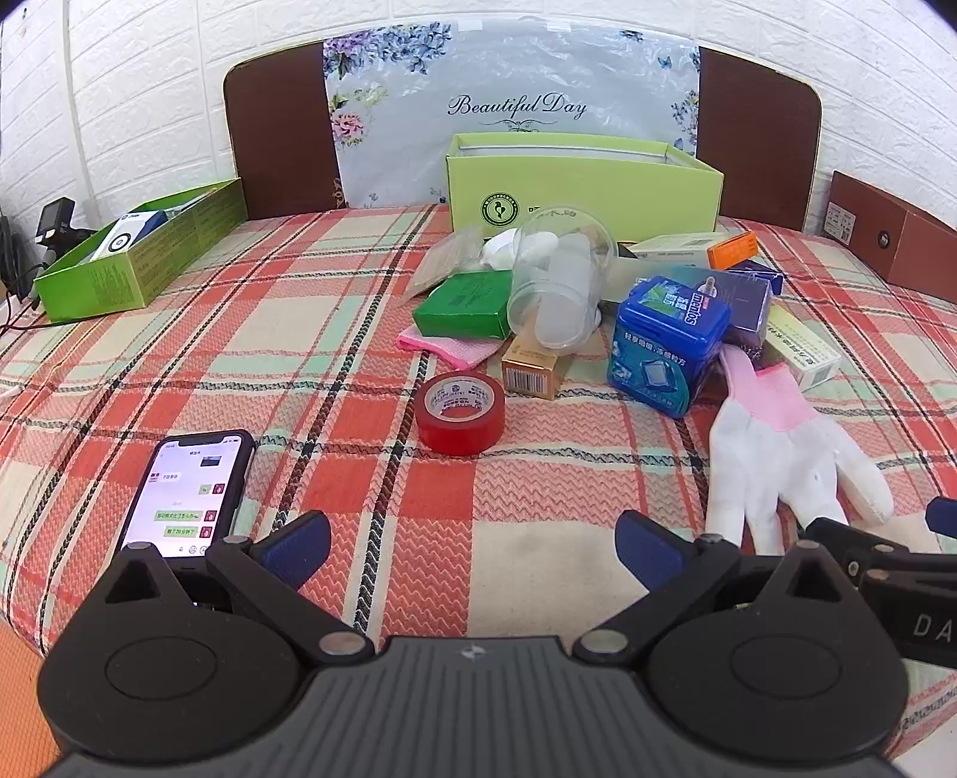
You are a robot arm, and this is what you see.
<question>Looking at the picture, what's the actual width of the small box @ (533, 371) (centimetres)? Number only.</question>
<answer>3.5</answer>
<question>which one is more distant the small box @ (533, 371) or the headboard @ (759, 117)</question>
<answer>headboard</answer>
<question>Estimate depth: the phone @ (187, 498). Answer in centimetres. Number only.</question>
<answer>19.3</answer>
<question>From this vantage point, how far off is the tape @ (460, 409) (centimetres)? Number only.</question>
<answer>22.6</answer>
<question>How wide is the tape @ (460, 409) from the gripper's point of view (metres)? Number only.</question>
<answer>0.045</answer>
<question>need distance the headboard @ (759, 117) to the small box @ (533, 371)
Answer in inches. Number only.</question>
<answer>21.6</answer>
